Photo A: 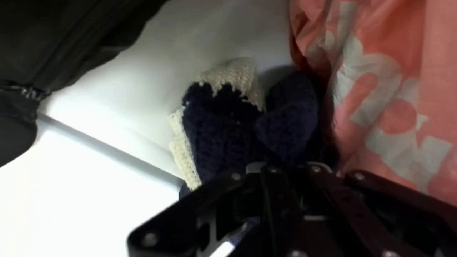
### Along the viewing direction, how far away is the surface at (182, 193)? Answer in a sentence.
The camera is 390 millimeters from the surface at (182, 193).

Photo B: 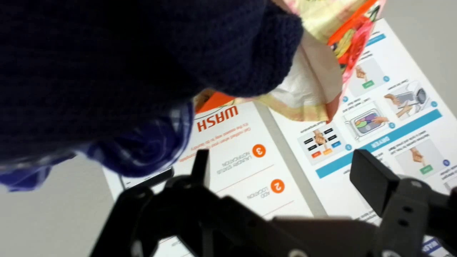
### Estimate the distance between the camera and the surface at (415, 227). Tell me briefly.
About 83 millimeters from the camera.

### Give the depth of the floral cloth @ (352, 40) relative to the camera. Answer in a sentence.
It's roughly 243 millimeters from the lens.

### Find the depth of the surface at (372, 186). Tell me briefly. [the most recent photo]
Roughly 141 millimeters from the viewpoint.

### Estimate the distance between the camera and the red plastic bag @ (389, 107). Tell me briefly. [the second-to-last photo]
About 183 millimeters from the camera.

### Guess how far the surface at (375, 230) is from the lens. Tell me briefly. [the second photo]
90 millimeters, roughly.

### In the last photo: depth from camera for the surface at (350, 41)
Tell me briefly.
Somewhere near 245 millimeters.

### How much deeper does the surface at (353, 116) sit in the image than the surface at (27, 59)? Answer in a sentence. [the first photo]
The surface at (353, 116) is farther by 80 millimeters.

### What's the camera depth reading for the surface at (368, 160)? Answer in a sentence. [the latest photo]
The surface at (368, 160) sits about 149 millimeters away.

